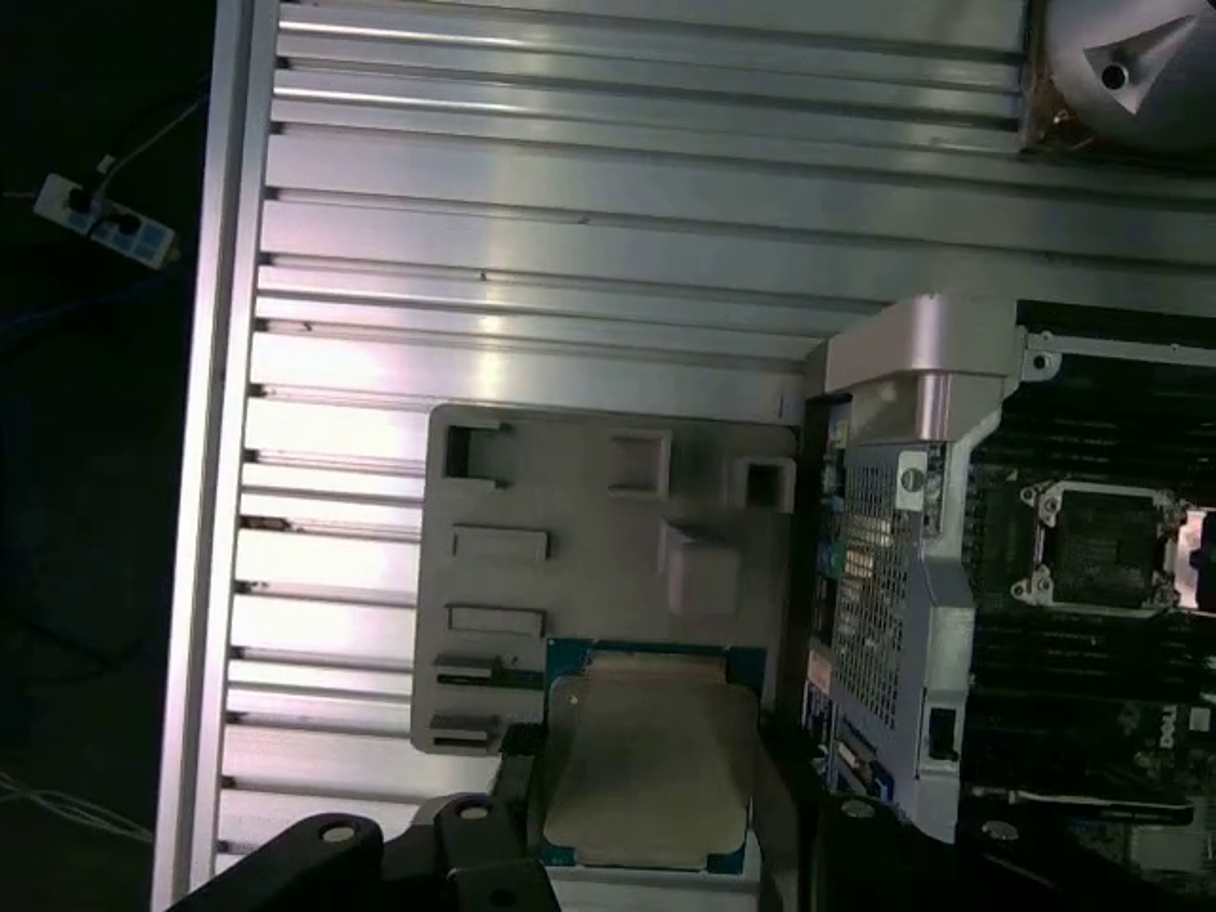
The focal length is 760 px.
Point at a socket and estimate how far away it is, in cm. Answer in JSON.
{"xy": [149, 246], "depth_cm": 125.0}
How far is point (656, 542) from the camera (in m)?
0.447
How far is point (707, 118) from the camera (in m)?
0.454
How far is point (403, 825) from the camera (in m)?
0.450
